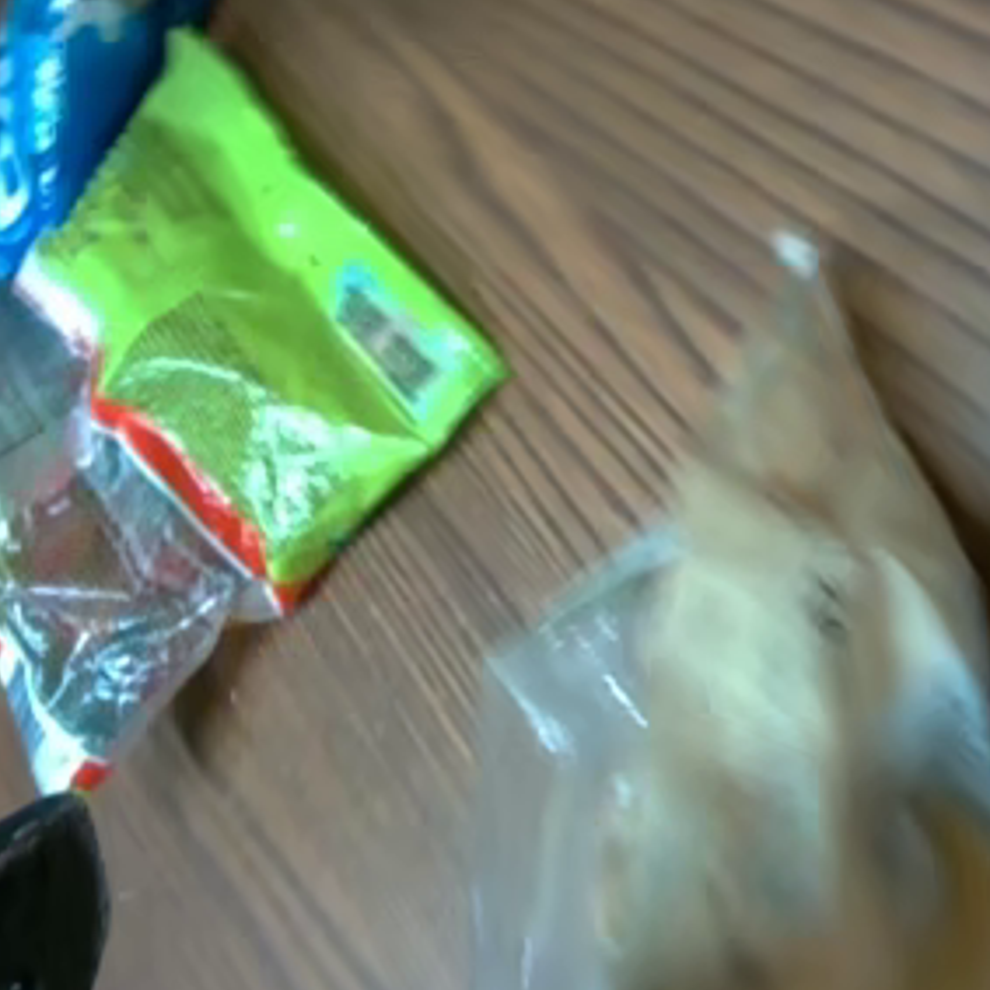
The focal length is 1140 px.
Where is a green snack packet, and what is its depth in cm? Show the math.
Pixel: (295, 372)
Endpoints: (108, 437), (347, 211)
Span in pixels = √((347 - 108)² + (437 - 211)²) = 329 px
Actual span ≈ 7.9 cm
Distance from the camera = focal length × actual span / span in pixels = 1140 × 7.9 / 329 = 27.4 cm
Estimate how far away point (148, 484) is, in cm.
27.1
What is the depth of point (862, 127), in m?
0.20
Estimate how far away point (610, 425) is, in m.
0.23
